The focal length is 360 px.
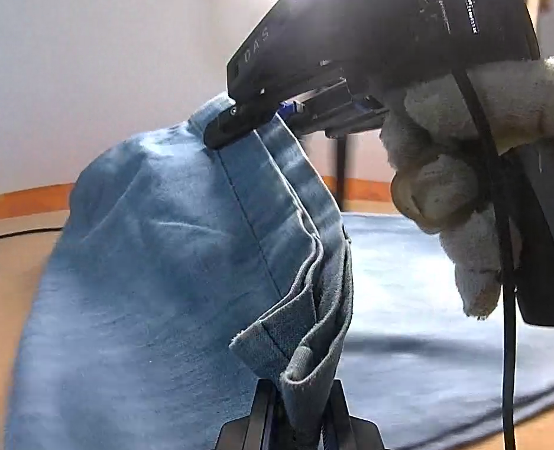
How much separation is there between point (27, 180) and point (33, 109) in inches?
5.19

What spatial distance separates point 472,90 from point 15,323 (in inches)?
12.82

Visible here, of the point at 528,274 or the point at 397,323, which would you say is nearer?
the point at 528,274

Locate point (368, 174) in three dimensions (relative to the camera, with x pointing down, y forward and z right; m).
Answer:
(-0.090, 0.602, 0.153)

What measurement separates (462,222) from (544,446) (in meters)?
0.171

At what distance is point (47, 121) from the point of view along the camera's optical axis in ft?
1.727

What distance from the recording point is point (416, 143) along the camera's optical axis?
0.112m

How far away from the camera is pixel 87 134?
1.813 ft

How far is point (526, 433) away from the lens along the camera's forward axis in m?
0.156

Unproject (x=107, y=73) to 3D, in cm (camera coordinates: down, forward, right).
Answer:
(-26.1, 51.8, -27.7)

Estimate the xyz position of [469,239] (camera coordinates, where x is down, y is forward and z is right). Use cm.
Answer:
(0.2, 10.5, 6.1)

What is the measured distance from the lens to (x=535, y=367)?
0.203 meters

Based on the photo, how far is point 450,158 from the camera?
10.6 cm

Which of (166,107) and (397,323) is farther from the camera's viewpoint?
(166,107)

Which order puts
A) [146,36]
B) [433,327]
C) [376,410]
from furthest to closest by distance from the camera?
1. [146,36]
2. [433,327]
3. [376,410]

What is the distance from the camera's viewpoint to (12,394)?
16.6 cm

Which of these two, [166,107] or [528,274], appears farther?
[166,107]

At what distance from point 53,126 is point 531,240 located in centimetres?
66.7

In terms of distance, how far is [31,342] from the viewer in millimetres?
206

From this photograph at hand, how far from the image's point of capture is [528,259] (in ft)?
0.322

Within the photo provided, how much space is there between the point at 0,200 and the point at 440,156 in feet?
2.381

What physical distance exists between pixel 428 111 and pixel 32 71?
64.8 centimetres

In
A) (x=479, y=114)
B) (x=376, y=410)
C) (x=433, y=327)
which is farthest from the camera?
(x=433, y=327)
